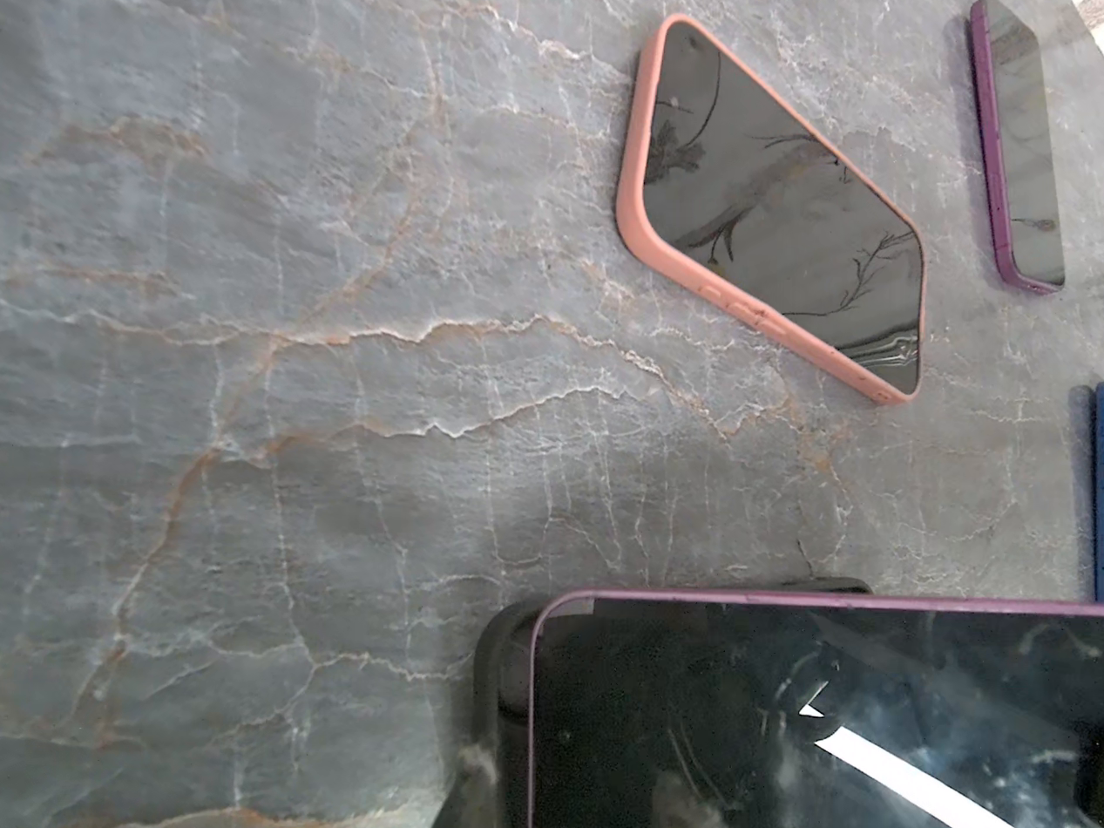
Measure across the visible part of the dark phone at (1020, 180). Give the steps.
Actual size ≈ 15.0 cm
Opposite edges: (1000, 4), (1033, 291)
Size in pixels = √((1033 − 1000)² + (291 − 4)²) = 289 px
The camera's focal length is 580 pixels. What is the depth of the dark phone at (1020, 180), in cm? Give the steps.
Depth = focal length × actual size ÷ size in pixels = 580 × 15.0 ÷ 289 = 30.1 cm
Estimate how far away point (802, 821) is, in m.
0.11
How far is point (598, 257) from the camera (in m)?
0.16
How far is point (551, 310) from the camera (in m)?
0.15
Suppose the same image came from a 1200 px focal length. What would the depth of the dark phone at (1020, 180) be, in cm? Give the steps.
Depth = focal length × actual size ÷ size in pixels = 1200 × 15.0 ÷ 289 = 62.3 cm
